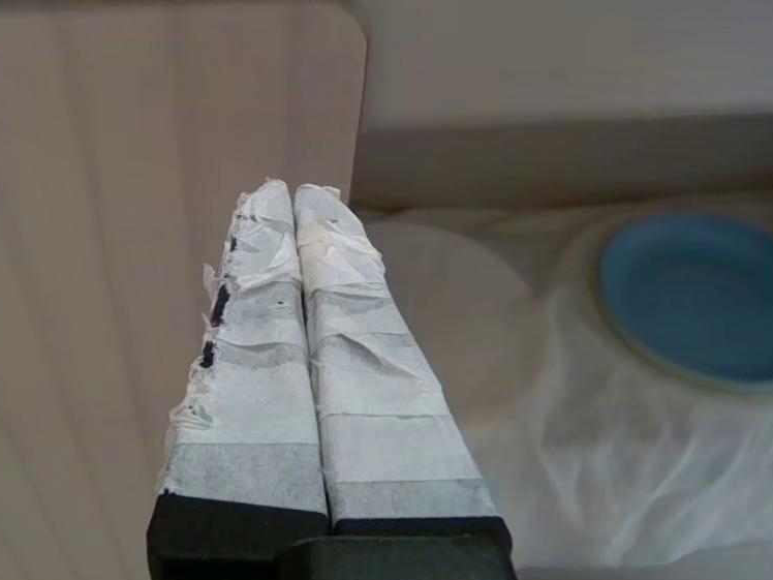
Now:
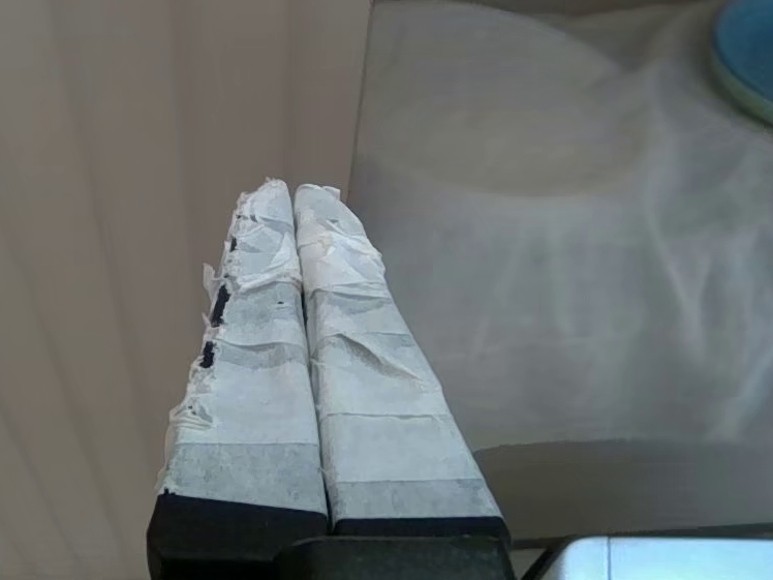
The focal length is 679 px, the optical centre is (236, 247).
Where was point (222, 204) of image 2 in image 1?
hidden
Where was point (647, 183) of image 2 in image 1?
[538, 403]
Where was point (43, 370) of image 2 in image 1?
[105, 543]
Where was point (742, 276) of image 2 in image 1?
[604, 473]
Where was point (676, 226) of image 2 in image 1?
[556, 439]
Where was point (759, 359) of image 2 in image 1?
[622, 524]
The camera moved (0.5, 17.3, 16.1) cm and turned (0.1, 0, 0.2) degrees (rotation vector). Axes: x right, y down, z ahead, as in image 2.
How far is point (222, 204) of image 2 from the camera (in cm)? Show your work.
Match in image 1: hidden, so can't triangulate
Depth: about 31.5 cm
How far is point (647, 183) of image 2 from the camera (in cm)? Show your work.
Match in image 1: (538, 403)
Lens distortion: small
Without the rotation = (538, 403) rotated by (-0.1, 0, -0.2) degrees = (539, 403)
Shift in y = 403 - 183 = 220 px
Pixels from centre = 403 - 247 = 156 px
Depth = (focal length * move down - pixels from centre * move ahead) / shift = (679 * 17.3 - 156 * 16.1) / 220 = (11746.7 - 2511.6) / 220 = 9235.1 / 220 = 42.0 cm
